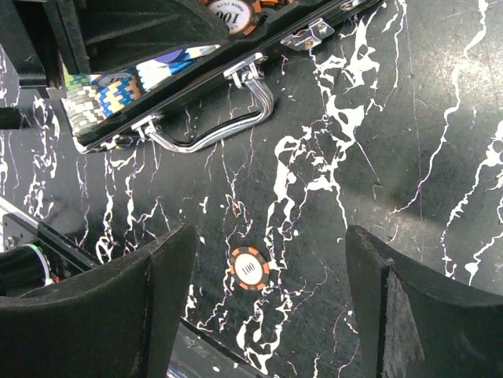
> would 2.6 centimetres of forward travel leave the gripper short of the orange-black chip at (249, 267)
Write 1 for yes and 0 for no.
1
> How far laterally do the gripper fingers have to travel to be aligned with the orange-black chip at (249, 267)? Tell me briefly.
Should be 2.3 centimetres left.
